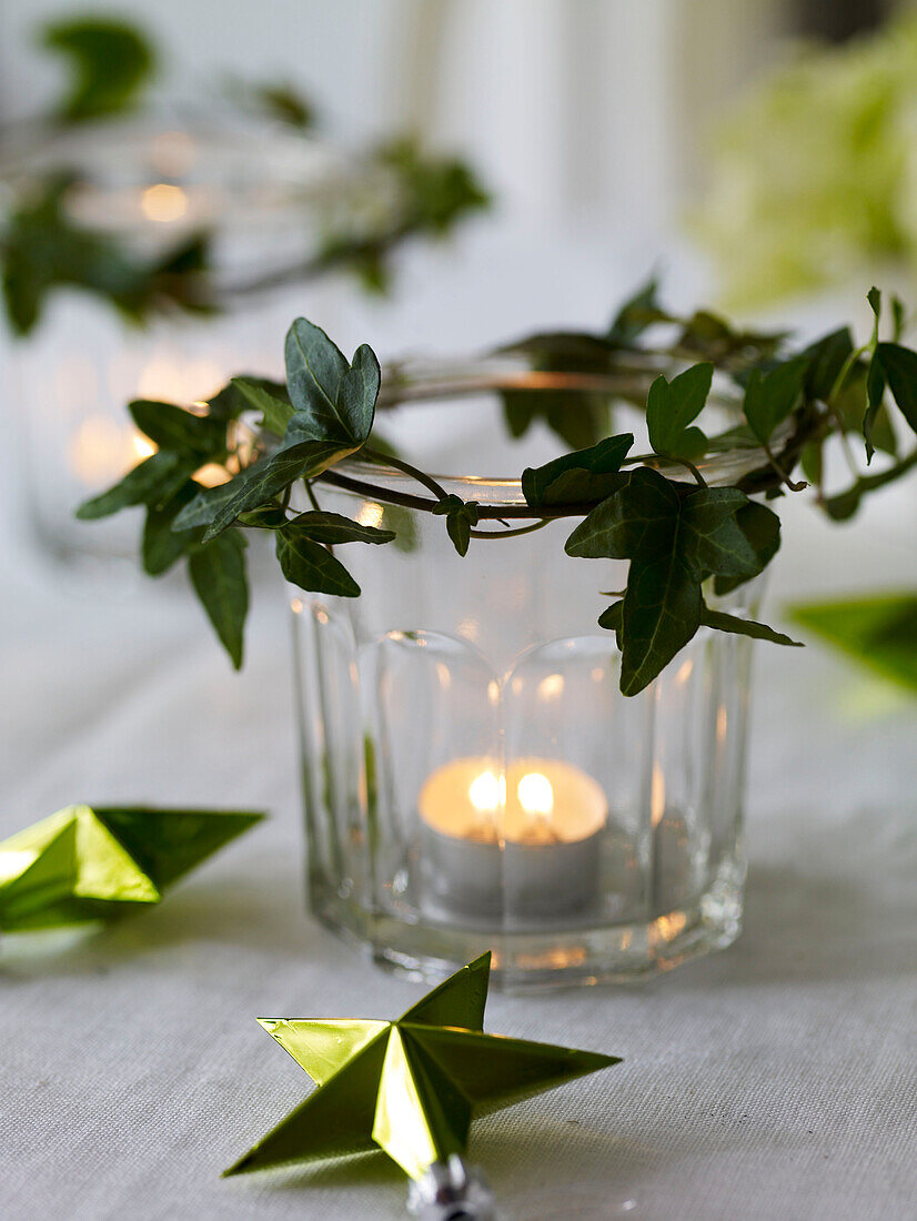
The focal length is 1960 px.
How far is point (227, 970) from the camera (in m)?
0.420
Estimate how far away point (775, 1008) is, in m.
0.405
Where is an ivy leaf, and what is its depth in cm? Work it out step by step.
Location: (668, 561)
Edges: (622, 690), (705, 487)
Span in pixels = √((705 − 622)² + (690 − 487)²) = 219 px
Real span ≈ 4.0 cm
Depth = focal length × real span / span in pixels = 1960 × 4.0 / 219 = 35.8 cm
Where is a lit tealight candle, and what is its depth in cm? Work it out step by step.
Location: (511, 841)
Edges: (423, 846), (598, 834)
Span in pixels = √((598 − 423)² + (846 − 834)²) = 175 px
Real span ≈ 3.7 cm
Depth = focal length × real span / span in pixels = 1960 × 3.7 / 175 = 41.4 cm
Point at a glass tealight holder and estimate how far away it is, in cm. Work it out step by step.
Location: (511, 733)
Edges: (383, 386), (603, 977)
Span in pixels = √((603 − 383)² + (977 − 386)²) = 631 px
Real span ≈ 13.3 cm
Depth = focal length × real span / span in pixels = 1960 × 13.3 / 631 = 41.3 cm
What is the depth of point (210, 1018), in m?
0.403
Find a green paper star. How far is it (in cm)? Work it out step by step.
Location: (407, 1078)
Edges: (229, 1170), (616, 1057)
Span in pixels = √((616 − 229)² + (1170 − 1057)²) = 403 px
Real span ≈ 7.3 cm
Depth = focal length × real span / span in pixels = 1960 × 7.3 / 403 = 35.5 cm
